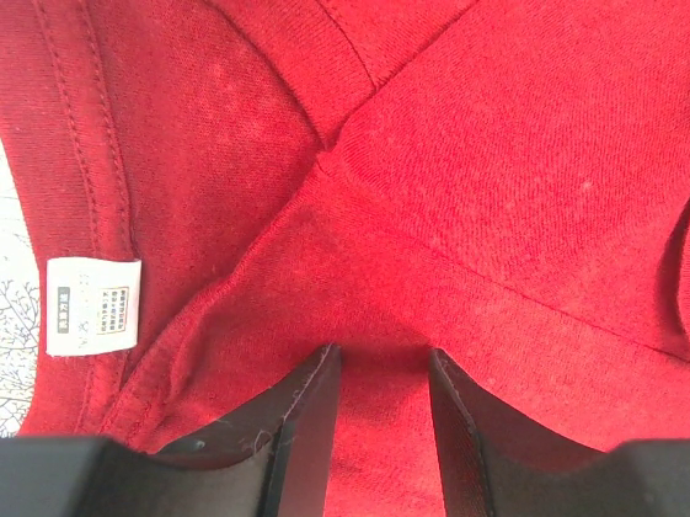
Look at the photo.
The red cloth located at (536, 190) closer than 33 millimetres to the fingertips? Write 1 for yes and 0 for no.
0
Left or right: where is the white label relative to the jaws?
left
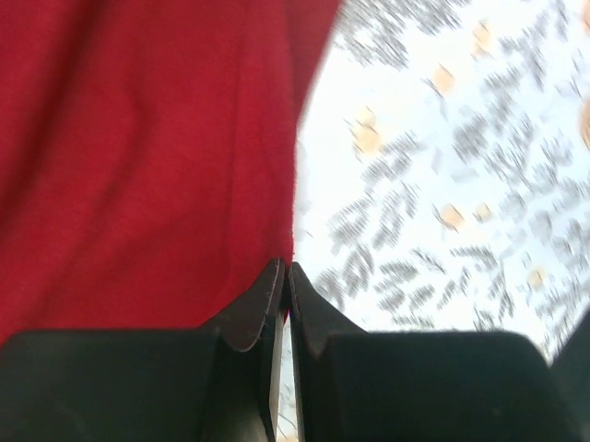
The red cloth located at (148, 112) closer than 150 millimetres to the fingertips? Write 1 for yes and 0 for no.
1
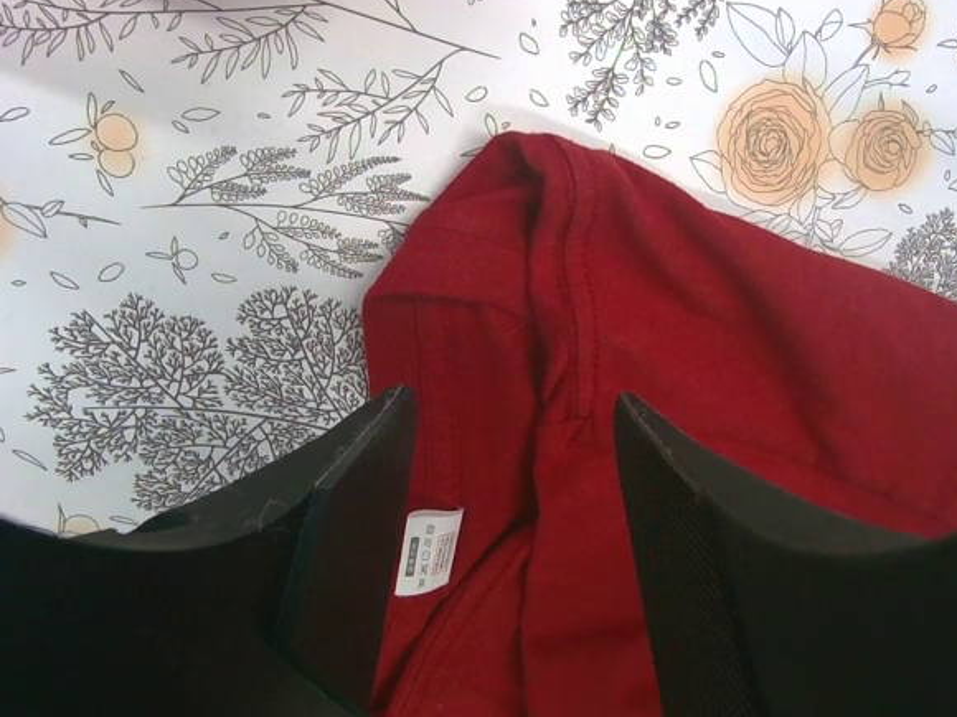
The red cloth located at (563, 281) closer than 22 millimetres to the fingertips? Write 1 for yes and 0 for no.
0
